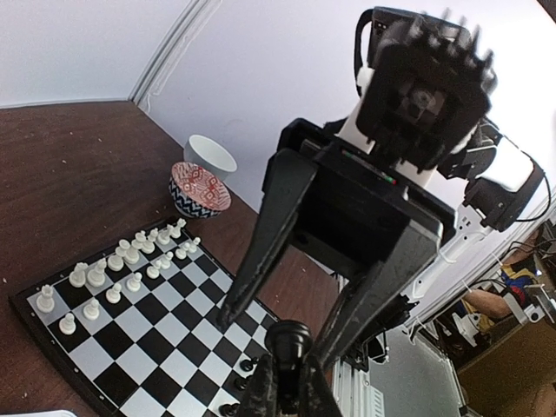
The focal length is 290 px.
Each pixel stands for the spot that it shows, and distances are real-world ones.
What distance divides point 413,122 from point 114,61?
679mm

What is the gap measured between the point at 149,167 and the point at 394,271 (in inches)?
20.05

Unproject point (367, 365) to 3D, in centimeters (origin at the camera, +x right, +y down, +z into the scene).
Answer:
(15.7, 28.4, 49.6)

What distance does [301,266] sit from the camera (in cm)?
63.5

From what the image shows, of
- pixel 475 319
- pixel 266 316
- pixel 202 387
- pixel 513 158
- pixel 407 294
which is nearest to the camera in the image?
pixel 202 387

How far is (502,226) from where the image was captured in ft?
1.240

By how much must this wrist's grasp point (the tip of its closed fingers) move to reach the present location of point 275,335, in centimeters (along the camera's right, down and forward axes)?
(-0.5, -1.1, 0.4)

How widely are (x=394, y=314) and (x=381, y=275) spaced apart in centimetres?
45.8

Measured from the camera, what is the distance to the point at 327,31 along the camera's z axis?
0.576m

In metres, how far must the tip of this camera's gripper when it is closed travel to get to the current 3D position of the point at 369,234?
0.078

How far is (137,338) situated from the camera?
0.817 ft

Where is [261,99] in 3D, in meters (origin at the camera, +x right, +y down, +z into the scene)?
(-0.057, -0.279, 0.660)

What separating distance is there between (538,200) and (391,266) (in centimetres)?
74.5

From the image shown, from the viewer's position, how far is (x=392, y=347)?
2.067 ft

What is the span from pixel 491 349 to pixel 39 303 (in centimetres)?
328.9

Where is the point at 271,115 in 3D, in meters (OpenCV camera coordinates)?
(-0.034, -0.238, 0.666)

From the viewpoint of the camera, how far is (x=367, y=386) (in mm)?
452

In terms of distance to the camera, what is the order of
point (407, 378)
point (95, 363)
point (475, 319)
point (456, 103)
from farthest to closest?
point (475, 319) > point (407, 378) > point (95, 363) > point (456, 103)

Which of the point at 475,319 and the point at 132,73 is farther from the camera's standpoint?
the point at 475,319

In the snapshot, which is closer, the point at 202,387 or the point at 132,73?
the point at 202,387

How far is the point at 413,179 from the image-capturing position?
151 mm

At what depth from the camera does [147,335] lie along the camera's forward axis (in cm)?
25.9

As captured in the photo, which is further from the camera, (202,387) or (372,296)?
(202,387)

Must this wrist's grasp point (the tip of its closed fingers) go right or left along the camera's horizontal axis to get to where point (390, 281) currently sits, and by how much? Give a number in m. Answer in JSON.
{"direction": "right", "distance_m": 0.042}

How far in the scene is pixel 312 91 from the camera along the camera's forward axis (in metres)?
0.629

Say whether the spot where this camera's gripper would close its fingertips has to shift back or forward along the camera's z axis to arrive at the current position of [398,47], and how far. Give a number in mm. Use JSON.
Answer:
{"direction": "back", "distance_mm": 17}

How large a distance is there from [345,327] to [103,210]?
0.374 meters
